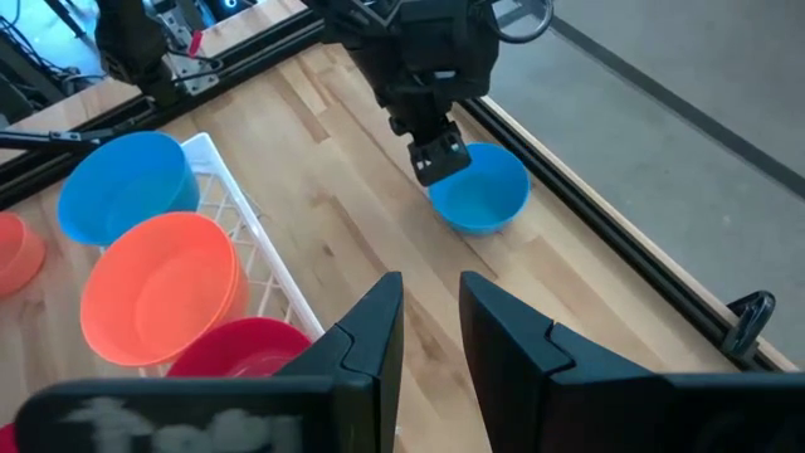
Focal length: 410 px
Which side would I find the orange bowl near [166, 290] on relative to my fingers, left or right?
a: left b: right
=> a
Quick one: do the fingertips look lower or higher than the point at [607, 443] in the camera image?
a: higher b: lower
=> a
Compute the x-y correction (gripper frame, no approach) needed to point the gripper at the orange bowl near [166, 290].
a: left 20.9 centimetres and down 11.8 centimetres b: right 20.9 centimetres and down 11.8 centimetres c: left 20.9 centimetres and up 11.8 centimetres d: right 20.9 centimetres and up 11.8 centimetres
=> a
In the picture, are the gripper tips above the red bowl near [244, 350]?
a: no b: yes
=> b
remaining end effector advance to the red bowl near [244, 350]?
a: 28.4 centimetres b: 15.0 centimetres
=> b
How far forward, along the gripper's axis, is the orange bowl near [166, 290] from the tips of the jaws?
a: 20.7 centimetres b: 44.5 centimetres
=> a
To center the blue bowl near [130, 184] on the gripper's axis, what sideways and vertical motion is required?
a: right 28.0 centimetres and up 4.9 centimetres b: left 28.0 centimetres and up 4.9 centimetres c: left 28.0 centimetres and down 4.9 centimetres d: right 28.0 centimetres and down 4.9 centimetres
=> c
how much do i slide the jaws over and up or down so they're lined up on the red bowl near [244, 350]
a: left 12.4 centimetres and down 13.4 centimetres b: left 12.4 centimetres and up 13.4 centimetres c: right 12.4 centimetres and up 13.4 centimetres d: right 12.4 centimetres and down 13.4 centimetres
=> a
